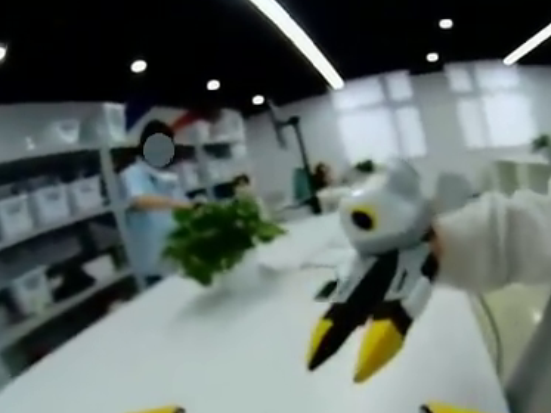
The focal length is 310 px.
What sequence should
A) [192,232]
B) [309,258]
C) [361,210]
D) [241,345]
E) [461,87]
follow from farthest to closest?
[461,87] → [309,258] → [192,232] → [241,345] → [361,210]

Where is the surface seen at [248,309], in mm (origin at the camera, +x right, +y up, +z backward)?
(-72, -267, -791)

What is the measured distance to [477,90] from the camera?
436.7 cm

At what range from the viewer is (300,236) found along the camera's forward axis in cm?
153.5

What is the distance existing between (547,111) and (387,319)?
6182mm

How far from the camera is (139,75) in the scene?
11.611 feet

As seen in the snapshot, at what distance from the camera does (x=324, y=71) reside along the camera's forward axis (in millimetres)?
4452

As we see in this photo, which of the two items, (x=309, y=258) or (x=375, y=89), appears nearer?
(x=309, y=258)

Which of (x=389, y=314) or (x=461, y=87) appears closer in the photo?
(x=389, y=314)

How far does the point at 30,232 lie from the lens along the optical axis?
159.4 cm

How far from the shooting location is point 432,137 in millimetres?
4754

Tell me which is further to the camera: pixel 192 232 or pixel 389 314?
pixel 192 232

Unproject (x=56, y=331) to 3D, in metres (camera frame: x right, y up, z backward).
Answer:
(-1.811, -0.906, -1.957)

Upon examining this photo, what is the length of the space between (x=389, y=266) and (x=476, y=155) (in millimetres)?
5415

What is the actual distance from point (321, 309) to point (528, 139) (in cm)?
560.2

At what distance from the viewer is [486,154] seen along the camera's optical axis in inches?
174.06

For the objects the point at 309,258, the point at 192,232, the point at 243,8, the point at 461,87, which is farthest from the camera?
the point at 461,87

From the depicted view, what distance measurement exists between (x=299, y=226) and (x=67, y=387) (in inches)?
58.80

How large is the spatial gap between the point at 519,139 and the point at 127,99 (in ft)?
19.397

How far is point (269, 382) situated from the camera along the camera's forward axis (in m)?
0.445

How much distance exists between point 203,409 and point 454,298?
51.6 cm

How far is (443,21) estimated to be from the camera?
2.934 meters

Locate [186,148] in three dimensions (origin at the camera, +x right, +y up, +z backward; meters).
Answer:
(-1.078, 0.737, -3.712)
